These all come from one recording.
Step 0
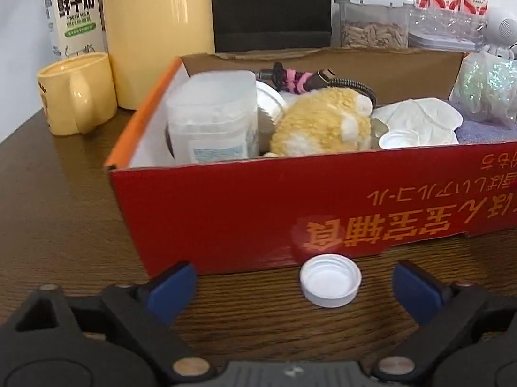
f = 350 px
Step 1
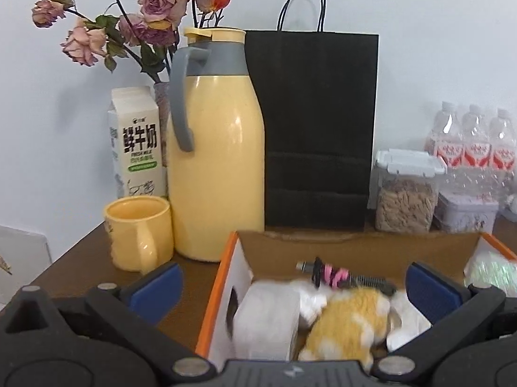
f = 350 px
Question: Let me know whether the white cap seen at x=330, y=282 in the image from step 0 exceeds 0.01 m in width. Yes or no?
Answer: Yes.

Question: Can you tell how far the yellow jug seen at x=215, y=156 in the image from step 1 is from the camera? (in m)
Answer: The camera sees the yellow jug seen at x=215, y=156 in the image from step 1 at a depth of 0.430 m.

